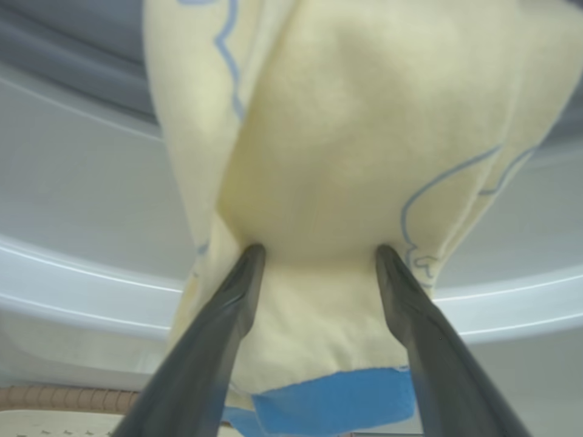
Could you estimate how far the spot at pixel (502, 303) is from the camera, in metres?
Approximately 0.117 metres.
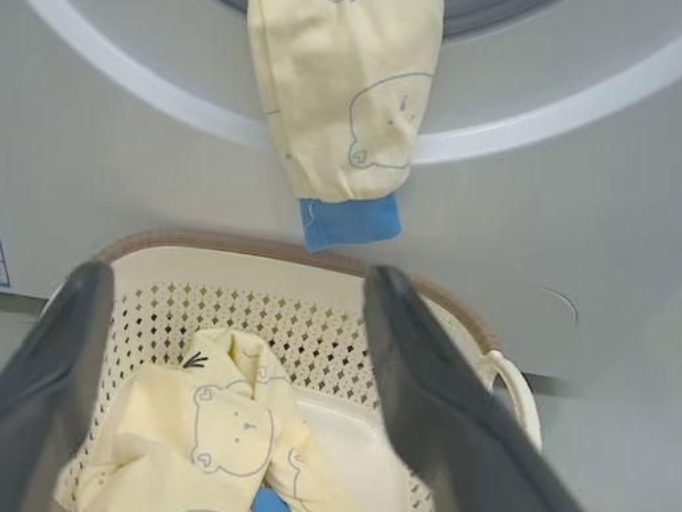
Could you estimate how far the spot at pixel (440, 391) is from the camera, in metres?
Approximately 0.085 metres.
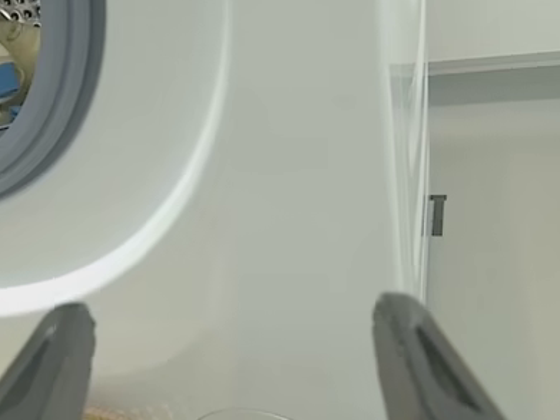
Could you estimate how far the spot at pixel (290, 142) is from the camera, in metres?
Approximately 0.343 metres.
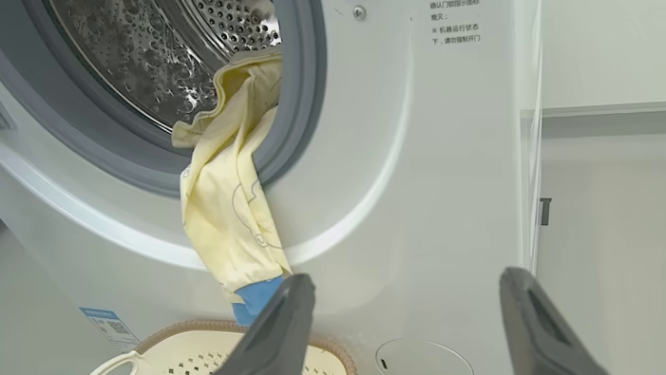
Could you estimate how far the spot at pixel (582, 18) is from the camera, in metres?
Approximately 0.773 metres.
